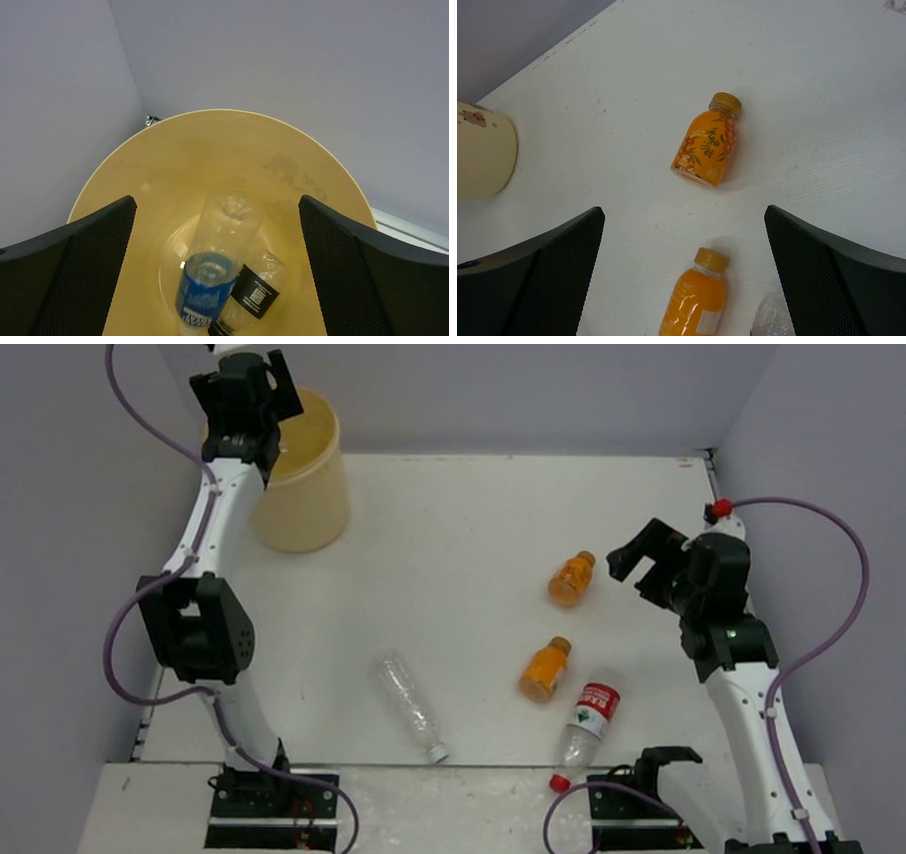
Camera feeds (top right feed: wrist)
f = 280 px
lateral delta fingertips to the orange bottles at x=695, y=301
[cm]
Right by 1.1 cm
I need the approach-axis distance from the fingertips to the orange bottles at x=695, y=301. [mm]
5 mm
